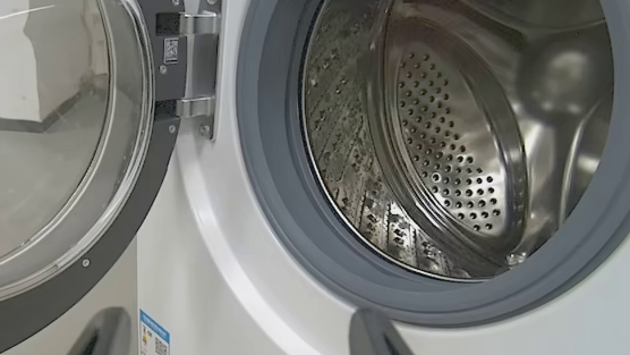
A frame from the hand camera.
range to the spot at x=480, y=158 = 79.2 centimetres.
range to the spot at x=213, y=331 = 59.9 centimetres.
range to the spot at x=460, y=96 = 80.1 centimetres.
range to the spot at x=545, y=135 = 73.5 centimetres.
